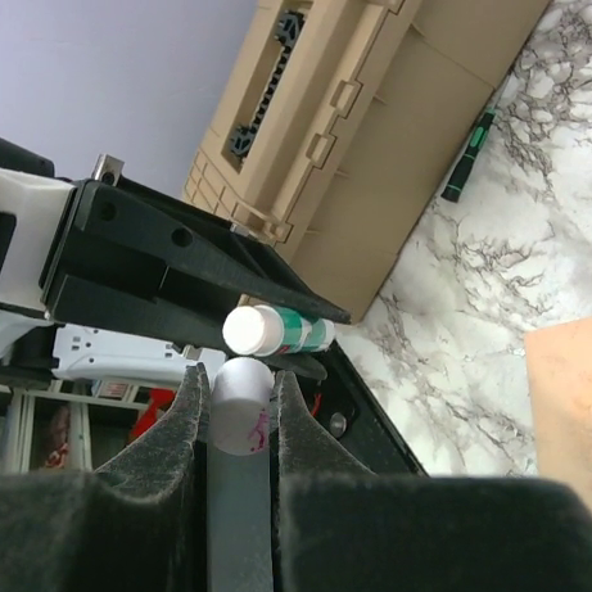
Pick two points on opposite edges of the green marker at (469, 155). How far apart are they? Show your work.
Physical size ~ 12.9 cm
Opposite edges: (448, 200), (503, 84)
Size in pixels = sqrt((503 - 448)**2 + (200 - 84)**2) = 128 px
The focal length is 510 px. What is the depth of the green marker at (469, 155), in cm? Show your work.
Distance = focal length * physical size / size in pixels = 510 * 12.9 / 128 = 51.4 cm
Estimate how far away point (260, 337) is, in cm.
19.1
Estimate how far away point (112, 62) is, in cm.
65.6
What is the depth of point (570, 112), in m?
0.45
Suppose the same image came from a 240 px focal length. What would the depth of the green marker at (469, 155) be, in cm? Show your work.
Distance = focal length * physical size / size in pixels = 240 * 12.9 / 128 = 24.2 cm
